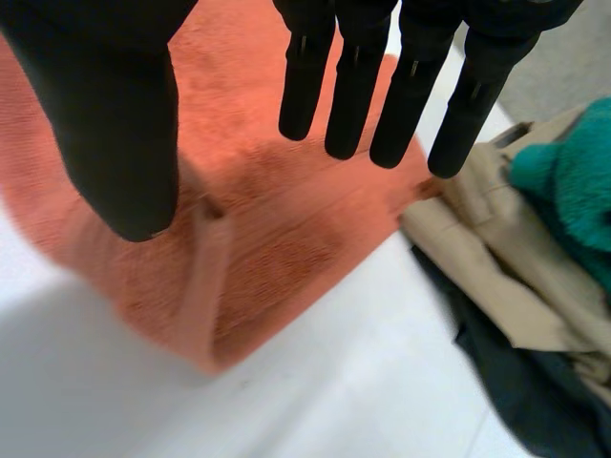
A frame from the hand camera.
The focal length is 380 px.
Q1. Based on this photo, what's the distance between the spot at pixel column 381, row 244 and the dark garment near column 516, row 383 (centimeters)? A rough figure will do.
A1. approximately 14 cm

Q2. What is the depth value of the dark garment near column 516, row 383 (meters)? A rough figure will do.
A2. approximately 0.27 m

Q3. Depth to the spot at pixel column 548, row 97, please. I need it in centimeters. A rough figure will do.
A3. approximately 55 cm

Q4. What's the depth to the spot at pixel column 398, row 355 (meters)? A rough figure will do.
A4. approximately 0.25 m

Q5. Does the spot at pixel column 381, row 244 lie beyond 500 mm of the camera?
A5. no

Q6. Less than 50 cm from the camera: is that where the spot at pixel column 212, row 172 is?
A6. yes

